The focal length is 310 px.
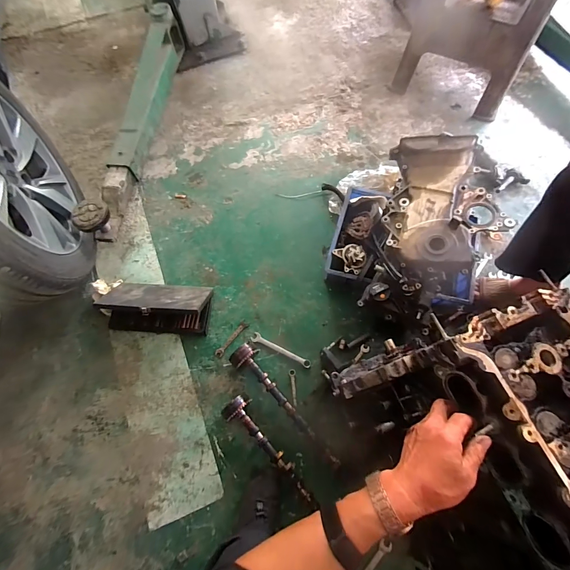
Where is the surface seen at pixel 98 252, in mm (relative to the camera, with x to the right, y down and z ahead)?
(-661, -115, 1090)

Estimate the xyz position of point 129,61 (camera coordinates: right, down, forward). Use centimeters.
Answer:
(-73.9, -105.9, 145.7)

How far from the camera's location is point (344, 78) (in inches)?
52.11

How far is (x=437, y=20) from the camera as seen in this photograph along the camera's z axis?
1078 millimetres

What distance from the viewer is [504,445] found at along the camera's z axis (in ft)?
1.254

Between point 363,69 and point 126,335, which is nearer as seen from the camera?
point 126,335

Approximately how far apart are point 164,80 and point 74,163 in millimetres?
503

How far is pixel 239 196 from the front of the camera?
118.1 centimetres

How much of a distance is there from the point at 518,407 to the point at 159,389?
86.5 centimetres

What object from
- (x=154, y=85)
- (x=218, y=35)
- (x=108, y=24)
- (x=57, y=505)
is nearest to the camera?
(x=57, y=505)

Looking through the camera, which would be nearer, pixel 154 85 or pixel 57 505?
pixel 57 505

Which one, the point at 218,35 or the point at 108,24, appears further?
the point at 108,24

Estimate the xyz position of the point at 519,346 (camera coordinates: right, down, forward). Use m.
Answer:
(0.329, 0.087, 0.433)

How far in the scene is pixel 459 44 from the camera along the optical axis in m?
1.106

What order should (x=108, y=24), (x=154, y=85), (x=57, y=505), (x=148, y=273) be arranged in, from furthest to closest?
(x=108, y=24) → (x=154, y=85) → (x=148, y=273) → (x=57, y=505)

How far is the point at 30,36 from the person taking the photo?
1.531m

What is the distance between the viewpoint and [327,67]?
134.3 cm

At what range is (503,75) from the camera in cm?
111.3

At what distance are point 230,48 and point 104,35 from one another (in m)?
0.702

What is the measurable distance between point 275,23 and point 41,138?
3.922 ft

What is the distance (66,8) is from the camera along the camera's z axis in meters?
1.641

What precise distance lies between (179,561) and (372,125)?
1.541m

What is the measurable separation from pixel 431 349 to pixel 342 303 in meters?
0.536
